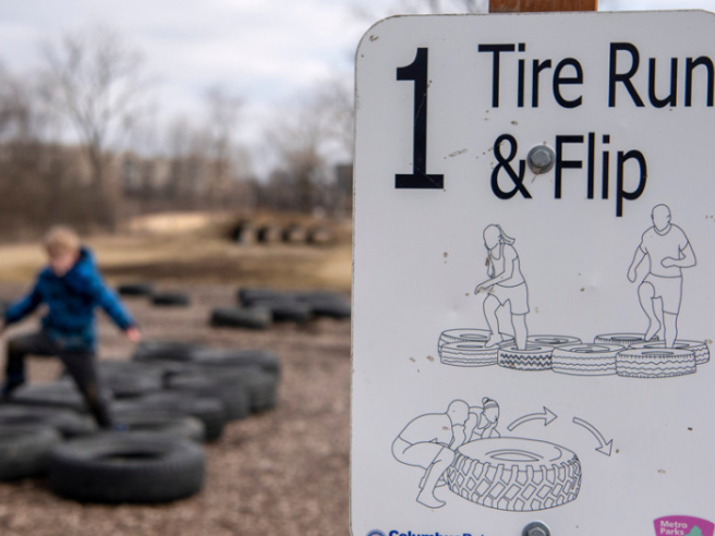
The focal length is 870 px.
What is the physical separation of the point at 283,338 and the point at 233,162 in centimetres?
6560

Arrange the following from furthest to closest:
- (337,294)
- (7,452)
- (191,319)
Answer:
(337,294), (191,319), (7,452)

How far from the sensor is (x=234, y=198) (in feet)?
216

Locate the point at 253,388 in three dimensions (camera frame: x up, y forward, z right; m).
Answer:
(-1.22, 8.78, -1.06)

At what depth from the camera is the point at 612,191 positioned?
1.52 m

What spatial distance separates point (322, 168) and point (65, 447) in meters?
53.4

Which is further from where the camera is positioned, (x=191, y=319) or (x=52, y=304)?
(x=191, y=319)

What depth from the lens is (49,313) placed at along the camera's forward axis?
6.83 metres

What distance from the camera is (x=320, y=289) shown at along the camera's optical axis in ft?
75.5

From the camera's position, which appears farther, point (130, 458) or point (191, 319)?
point (191, 319)

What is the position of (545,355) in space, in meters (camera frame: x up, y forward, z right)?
(-0.15, 1.51, 0.32)

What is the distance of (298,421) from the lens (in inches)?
339

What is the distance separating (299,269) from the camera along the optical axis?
2968cm

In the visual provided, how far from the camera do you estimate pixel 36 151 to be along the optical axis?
1883 inches

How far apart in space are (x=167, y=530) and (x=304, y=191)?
2247 inches

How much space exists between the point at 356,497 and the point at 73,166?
2076 inches

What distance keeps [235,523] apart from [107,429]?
5.85 ft

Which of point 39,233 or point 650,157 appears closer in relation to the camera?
point 650,157

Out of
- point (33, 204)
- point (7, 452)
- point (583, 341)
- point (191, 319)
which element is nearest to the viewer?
point (583, 341)

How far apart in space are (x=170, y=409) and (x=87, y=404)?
86 cm

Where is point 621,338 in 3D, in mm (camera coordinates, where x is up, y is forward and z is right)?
(-120, 1513, 450)

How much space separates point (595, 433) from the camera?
1514 mm

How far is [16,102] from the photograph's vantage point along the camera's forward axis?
4634cm
